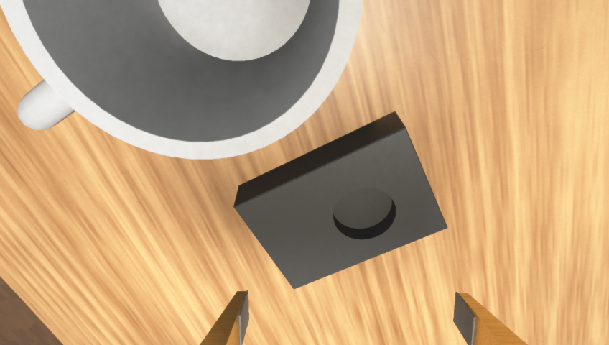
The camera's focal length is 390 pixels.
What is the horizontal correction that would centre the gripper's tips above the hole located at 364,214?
0.021 m
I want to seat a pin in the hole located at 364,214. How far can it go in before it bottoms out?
0.009 m
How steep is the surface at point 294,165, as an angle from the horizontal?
90°
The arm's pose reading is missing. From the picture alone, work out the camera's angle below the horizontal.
61°
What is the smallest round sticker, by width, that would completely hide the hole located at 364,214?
0.029 m
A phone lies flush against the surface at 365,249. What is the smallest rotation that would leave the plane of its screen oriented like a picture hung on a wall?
90°
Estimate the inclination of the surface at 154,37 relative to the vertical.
2°
